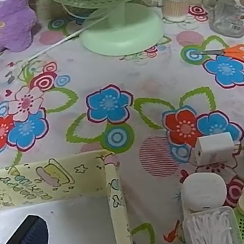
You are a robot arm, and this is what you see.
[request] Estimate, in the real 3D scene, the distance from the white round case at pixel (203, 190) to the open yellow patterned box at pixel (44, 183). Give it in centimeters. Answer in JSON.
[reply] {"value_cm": 18.3}
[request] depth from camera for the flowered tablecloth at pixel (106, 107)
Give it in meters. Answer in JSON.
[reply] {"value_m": 0.421}
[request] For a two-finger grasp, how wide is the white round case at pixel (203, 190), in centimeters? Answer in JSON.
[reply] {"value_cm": 5.5}
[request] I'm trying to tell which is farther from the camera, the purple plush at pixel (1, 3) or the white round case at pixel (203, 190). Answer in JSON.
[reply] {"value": "purple plush"}
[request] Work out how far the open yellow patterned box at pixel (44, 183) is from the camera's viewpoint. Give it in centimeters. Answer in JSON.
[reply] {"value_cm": 28.9}
